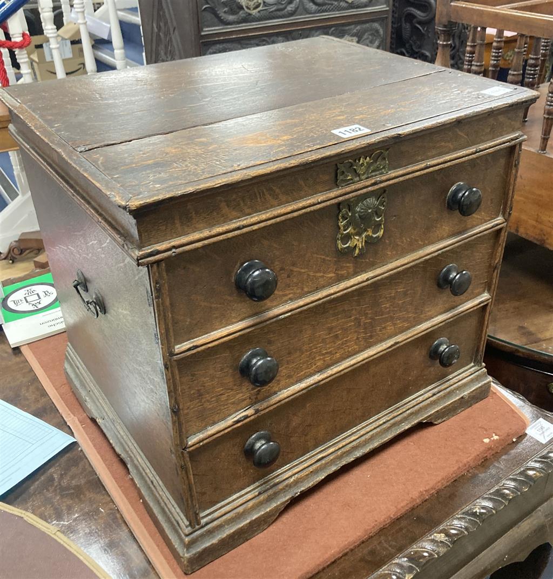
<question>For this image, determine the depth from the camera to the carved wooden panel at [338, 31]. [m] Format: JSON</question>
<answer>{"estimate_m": 2.3}</answer>
